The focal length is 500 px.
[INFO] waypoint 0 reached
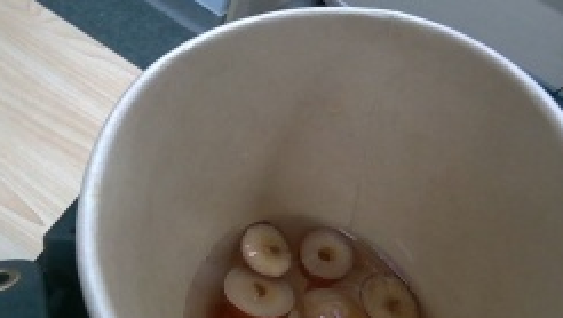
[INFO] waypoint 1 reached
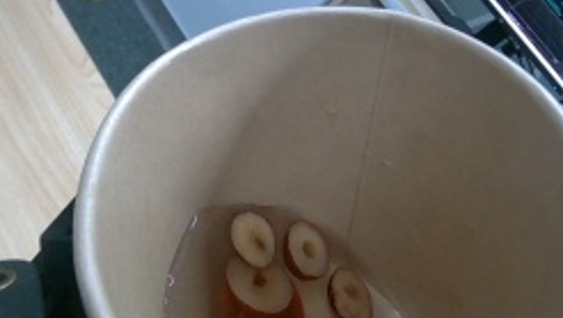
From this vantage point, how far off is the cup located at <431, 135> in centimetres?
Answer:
About 10.5 centimeters.
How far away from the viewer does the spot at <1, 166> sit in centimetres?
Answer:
About 37.5 centimeters.
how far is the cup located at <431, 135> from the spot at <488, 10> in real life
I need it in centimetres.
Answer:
About 171.2 centimeters.
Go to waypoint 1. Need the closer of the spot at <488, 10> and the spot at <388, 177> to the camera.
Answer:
The spot at <388, 177>.
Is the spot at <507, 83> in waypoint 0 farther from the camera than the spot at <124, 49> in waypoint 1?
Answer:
No.
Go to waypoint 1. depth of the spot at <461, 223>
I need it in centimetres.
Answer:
About 10.4 centimeters.
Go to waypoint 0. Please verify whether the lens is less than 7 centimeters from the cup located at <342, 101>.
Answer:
No.
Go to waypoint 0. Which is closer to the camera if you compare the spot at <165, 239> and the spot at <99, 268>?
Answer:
The spot at <99, 268>.
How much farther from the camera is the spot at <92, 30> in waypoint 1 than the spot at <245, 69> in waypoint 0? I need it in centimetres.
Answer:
142.7 centimeters.
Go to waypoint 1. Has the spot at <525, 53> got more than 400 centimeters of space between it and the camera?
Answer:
No.
